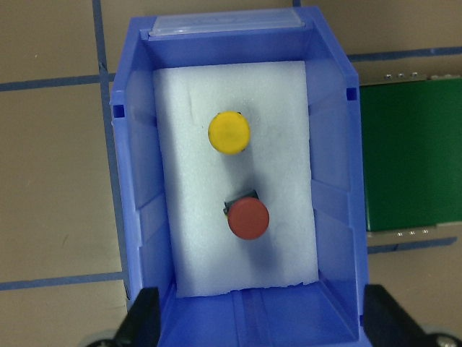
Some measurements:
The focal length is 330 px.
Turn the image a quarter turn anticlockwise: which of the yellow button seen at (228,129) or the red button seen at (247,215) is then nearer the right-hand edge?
the red button

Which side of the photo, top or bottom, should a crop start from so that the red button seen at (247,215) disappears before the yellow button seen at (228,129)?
bottom

